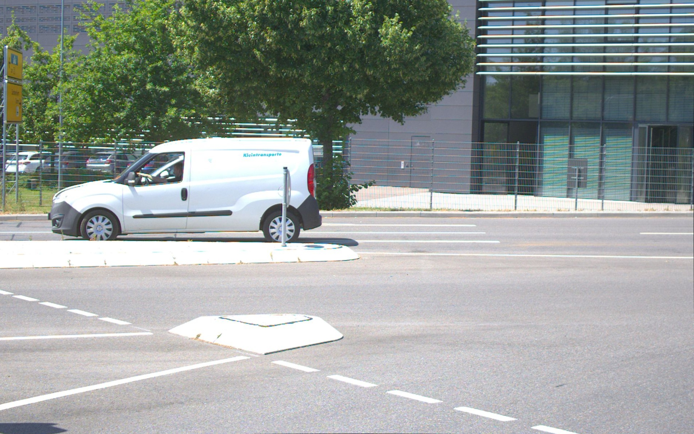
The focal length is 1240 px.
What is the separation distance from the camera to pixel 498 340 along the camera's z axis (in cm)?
1177

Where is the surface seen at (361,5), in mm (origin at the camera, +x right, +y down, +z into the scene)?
(392, -4763, 28679)

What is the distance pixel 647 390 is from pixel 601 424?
1386mm

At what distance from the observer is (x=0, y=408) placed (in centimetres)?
823

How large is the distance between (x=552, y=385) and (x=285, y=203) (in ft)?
39.7

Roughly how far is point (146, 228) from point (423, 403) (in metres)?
13.1

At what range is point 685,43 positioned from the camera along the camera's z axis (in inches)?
2009

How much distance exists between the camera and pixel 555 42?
5397 centimetres

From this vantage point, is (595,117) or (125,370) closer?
(125,370)

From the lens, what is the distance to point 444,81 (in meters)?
31.0

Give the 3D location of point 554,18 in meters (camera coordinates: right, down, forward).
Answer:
(9.14, -8.37, 53.92)

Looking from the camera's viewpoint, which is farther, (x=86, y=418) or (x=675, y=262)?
(x=675, y=262)

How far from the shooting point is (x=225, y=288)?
15619mm

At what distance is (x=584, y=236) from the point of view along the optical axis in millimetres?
23685

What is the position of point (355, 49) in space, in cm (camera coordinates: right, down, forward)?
(24, -377, 2887)

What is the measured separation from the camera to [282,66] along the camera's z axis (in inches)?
1175

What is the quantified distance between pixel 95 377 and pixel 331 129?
21778mm

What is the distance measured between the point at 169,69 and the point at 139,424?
1291 inches

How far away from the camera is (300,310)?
13489 millimetres

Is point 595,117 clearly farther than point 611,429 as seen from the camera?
Yes

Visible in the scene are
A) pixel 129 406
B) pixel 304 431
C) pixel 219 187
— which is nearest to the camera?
pixel 304 431

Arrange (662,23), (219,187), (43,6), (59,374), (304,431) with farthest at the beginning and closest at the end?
(43,6), (662,23), (219,187), (59,374), (304,431)

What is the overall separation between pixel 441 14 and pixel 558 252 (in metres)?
10.2
